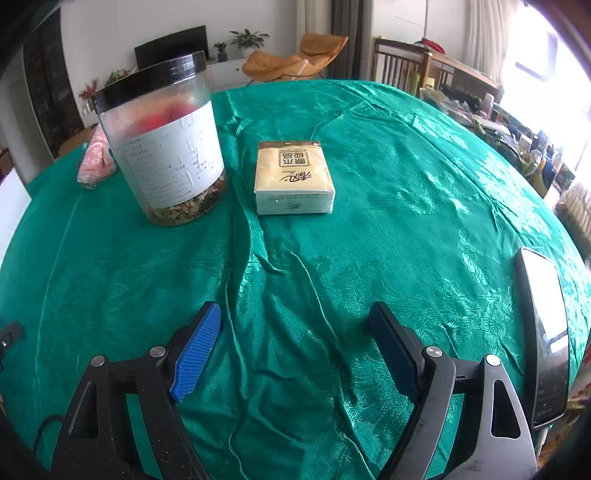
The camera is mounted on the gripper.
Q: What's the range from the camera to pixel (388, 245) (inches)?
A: roughly 5.8 in
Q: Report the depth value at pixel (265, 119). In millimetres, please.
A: roughly 284 mm
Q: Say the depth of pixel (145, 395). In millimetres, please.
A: roughly 47 mm
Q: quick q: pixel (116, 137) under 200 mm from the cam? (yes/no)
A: yes
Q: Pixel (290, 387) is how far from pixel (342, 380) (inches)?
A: roughly 1.0 in
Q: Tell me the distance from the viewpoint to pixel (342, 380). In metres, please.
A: roughly 0.095 m
